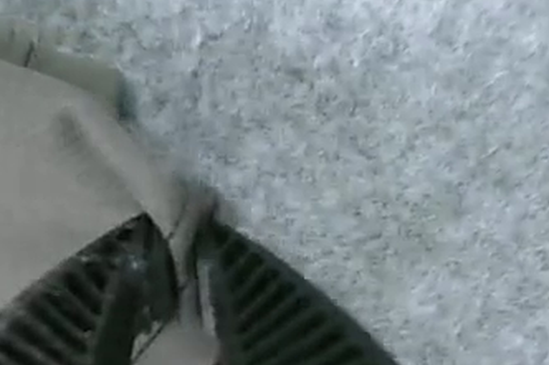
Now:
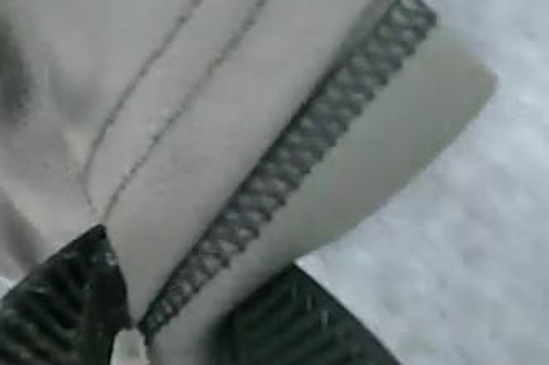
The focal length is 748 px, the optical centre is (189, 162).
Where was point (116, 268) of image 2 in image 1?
moved
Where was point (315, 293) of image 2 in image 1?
on the gripper
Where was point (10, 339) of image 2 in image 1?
on the gripper
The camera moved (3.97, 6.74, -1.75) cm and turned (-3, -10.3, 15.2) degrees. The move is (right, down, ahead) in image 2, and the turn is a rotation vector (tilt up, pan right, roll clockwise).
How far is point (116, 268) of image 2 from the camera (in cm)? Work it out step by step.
Match in image 1: it moved, so can't triangulate
Estimated depth: about 12.4 cm
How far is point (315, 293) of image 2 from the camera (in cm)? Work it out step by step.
Match in image 1: it moves with the camera, so can't triangulate
Estimated depth: about 11.5 cm
